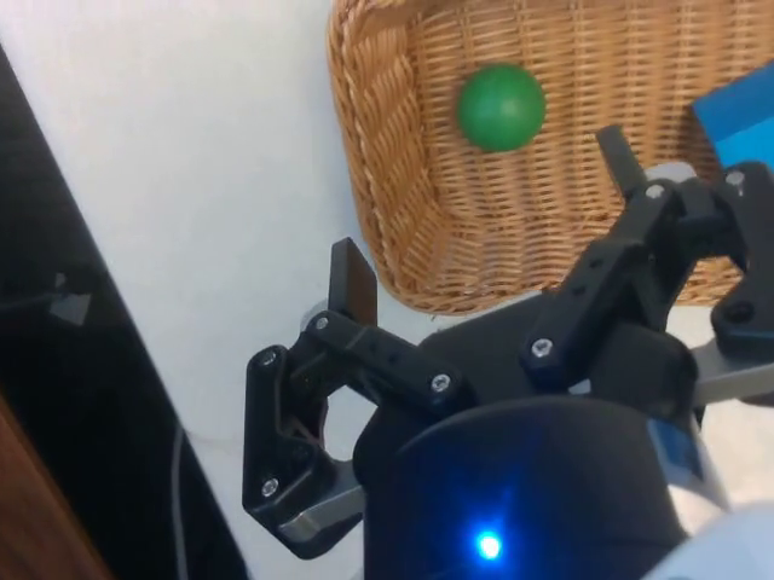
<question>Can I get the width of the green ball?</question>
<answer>About 0.044 metres</answer>
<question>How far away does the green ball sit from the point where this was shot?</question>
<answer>About 0.362 metres</answer>
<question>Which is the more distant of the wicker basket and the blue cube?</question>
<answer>The wicker basket</answer>
